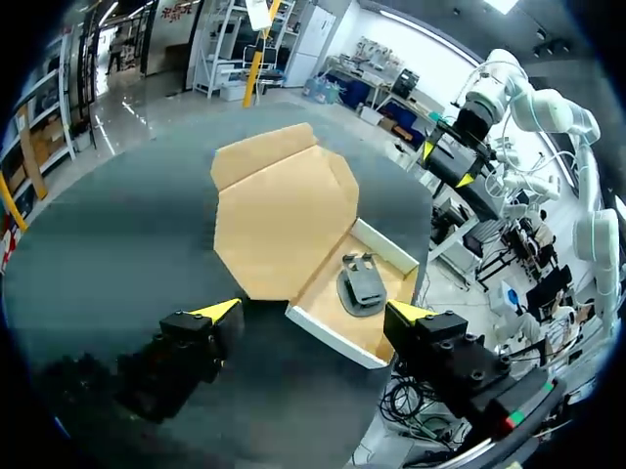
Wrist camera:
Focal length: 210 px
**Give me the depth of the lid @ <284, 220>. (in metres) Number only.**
0.23

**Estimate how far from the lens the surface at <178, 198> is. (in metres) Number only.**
0.29

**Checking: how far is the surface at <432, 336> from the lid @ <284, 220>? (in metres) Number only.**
0.19

